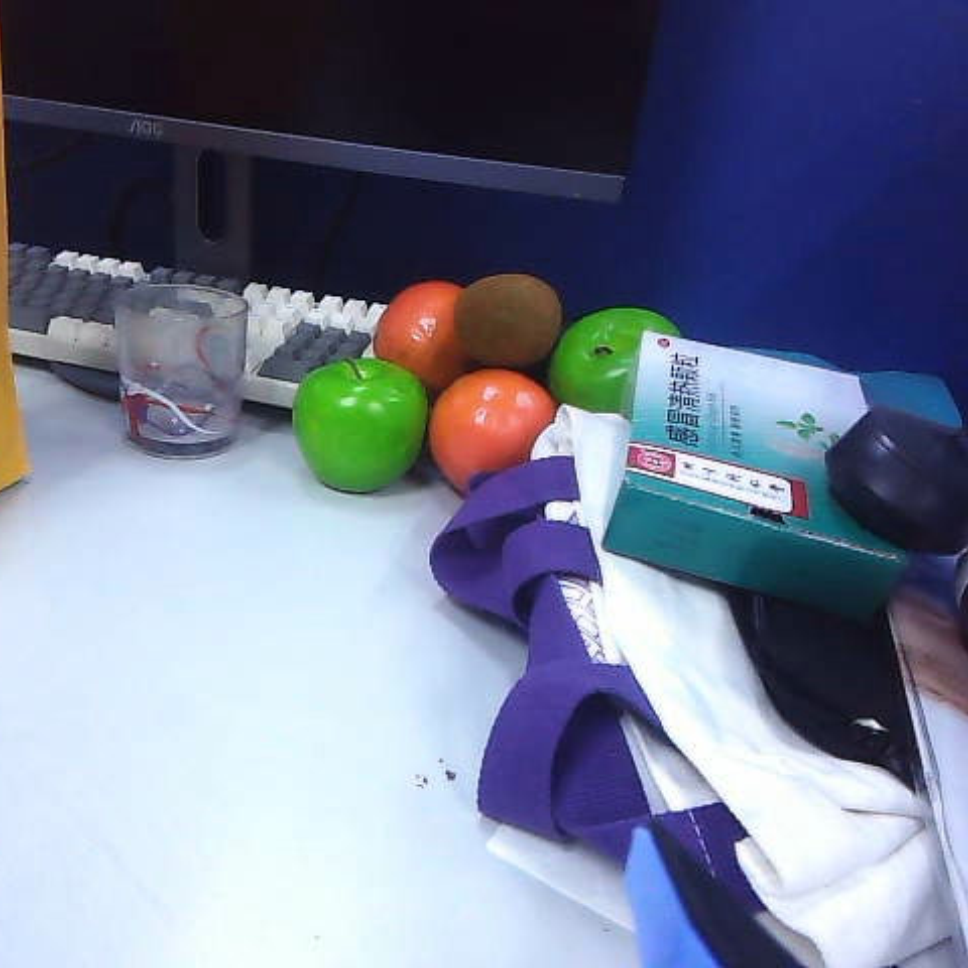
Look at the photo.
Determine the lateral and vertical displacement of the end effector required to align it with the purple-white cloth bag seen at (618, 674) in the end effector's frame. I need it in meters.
0.093 right, 0.146 down

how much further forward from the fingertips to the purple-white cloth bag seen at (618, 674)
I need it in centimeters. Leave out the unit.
18.1

